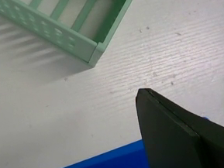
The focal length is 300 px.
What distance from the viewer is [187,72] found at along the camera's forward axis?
299mm

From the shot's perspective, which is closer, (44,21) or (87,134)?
(44,21)

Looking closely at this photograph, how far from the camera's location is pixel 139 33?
11.66 inches

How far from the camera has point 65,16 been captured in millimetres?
285

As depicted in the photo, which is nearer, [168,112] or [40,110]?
[168,112]

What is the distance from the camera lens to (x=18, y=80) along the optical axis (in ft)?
0.906

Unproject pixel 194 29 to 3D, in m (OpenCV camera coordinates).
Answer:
(0.078, -0.053, 0.304)

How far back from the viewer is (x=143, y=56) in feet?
0.967

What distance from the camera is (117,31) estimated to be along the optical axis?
11.55 inches

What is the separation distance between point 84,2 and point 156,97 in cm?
18.4

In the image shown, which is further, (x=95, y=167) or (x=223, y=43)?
(x=223, y=43)

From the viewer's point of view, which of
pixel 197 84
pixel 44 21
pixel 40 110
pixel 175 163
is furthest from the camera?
pixel 197 84

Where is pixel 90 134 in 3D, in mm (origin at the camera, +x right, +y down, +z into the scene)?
(-20, 46, 282)

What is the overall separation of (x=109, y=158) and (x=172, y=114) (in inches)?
7.12

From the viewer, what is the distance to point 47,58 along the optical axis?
0.281m

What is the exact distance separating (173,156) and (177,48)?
0.675 ft

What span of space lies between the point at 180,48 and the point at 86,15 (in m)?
0.095

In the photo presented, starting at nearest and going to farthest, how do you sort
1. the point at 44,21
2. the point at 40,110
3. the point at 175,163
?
the point at 175,163 → the point at 44,21 → the point at 40,110

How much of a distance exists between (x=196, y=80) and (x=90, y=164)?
125mm

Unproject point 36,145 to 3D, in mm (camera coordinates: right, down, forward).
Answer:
(-69, 56, 274)

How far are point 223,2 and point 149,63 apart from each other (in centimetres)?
9.7

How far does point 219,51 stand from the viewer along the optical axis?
1.002ft

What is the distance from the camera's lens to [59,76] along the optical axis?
28.2 centimetres
